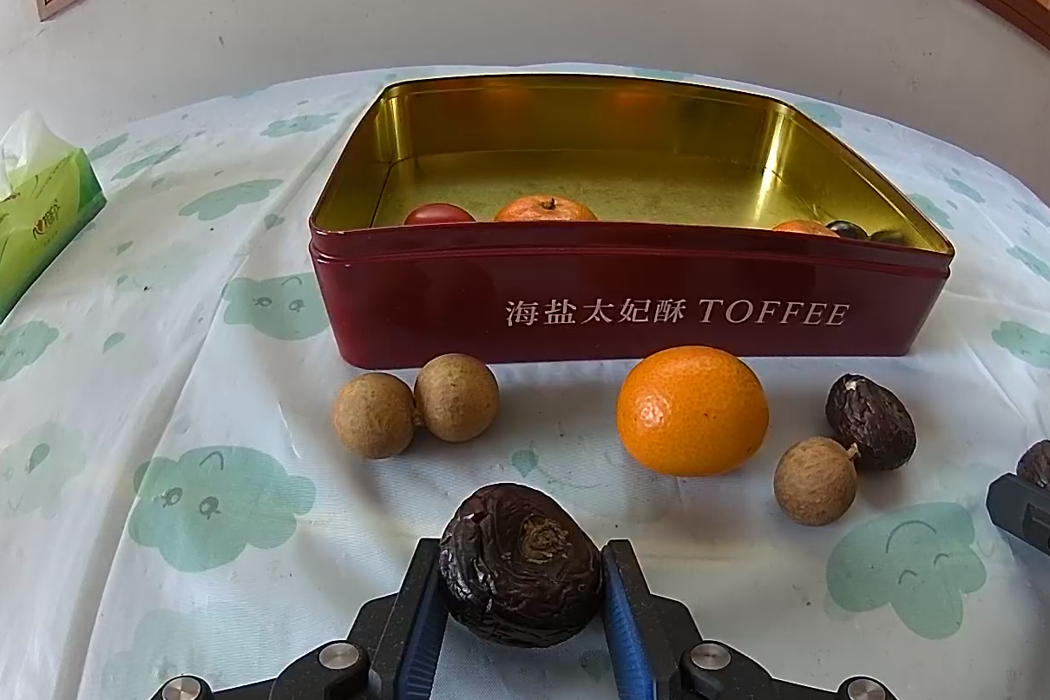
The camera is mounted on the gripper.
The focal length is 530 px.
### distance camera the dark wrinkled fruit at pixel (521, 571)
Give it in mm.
101

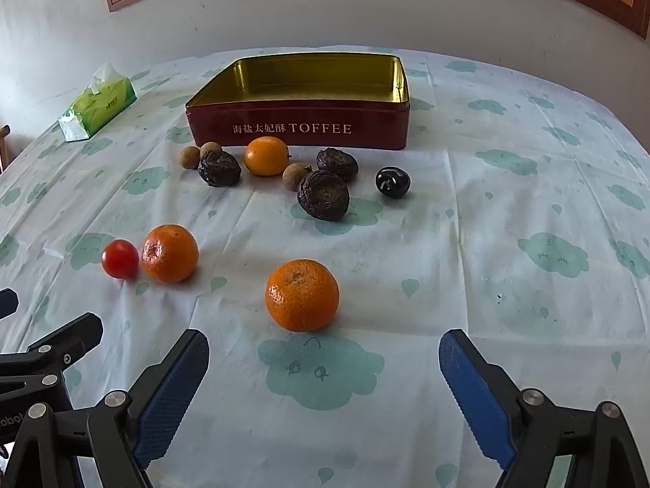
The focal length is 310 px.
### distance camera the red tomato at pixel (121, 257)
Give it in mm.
197

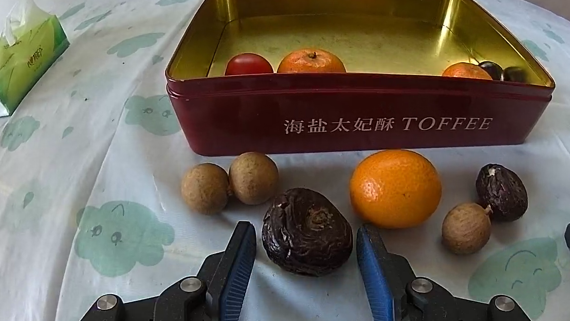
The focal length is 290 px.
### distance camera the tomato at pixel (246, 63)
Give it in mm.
170

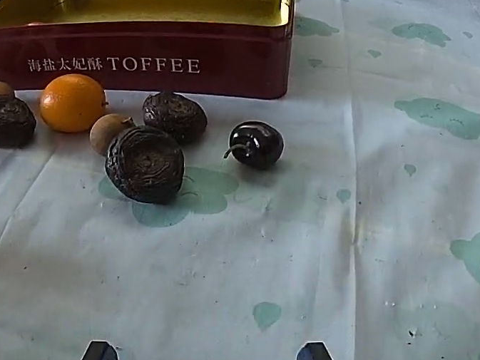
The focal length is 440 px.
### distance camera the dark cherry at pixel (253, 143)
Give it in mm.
217

